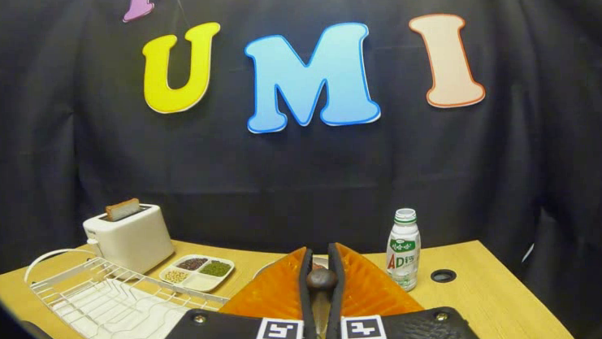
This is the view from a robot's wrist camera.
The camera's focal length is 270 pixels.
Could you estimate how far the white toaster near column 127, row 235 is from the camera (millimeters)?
497 millimeters
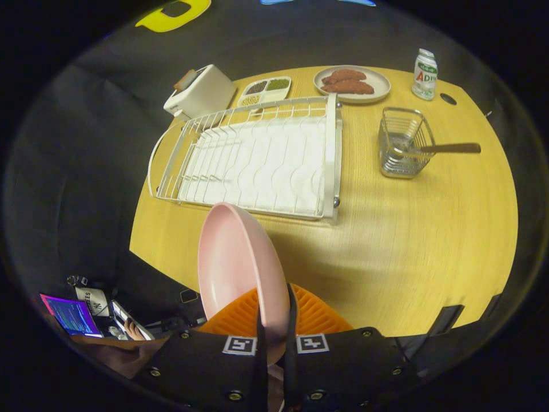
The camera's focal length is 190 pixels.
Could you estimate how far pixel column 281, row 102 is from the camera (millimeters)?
342 millimeters
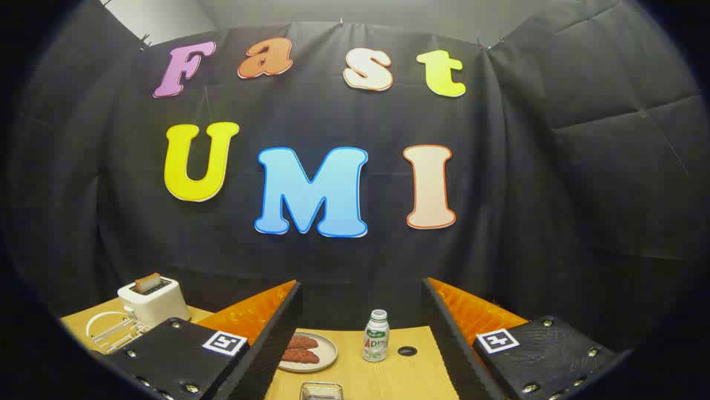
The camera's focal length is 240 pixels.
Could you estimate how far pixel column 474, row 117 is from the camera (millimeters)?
754 millimeters
